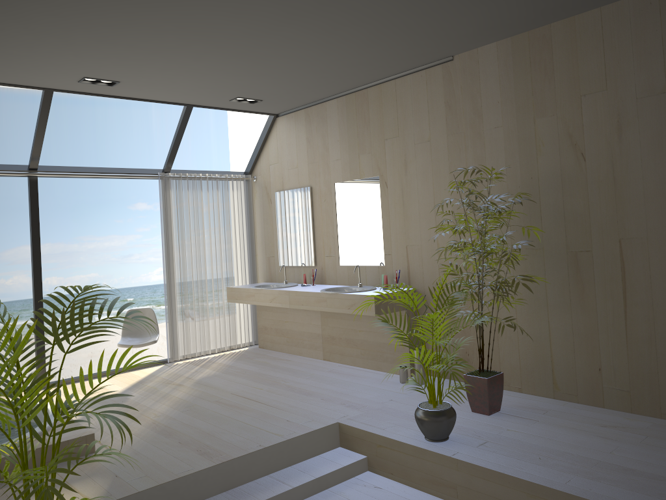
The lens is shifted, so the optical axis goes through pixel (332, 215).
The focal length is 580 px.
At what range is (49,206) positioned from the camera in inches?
592

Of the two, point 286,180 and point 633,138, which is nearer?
point 633,138

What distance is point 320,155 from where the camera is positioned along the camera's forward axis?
6192 mm

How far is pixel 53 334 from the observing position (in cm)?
227

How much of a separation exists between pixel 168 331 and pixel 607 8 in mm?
5122

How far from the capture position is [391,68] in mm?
5135

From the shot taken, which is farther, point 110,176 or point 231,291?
point 231,291

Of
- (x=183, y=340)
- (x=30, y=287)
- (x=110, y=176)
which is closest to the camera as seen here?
(x=110, y=176)

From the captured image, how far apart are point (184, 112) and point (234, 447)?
364 centimetres

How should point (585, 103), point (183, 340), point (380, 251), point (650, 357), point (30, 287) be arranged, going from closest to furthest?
point (650, 357) < point (585, 103) < point (380, 251) < point (183, 340) < point (30, 287)

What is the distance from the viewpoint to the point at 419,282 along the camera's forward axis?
17.1 ft

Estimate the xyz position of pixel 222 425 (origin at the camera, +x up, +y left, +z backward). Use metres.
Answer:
(-1.50, 0.79, -4.11)

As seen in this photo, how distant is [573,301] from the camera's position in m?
4.14

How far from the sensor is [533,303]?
4367mm

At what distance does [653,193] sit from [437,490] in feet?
7.56

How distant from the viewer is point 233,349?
22.7 ft

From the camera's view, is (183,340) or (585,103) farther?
(183,340)

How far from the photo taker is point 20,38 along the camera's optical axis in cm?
388

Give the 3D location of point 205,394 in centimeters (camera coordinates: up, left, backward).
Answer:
(-154, 110, -496)

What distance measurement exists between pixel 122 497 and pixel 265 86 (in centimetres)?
369

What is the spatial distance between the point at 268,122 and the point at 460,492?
4704mm

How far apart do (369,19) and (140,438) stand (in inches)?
128

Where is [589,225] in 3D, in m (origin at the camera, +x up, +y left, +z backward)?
(-0.07, -1.80, -4.03)
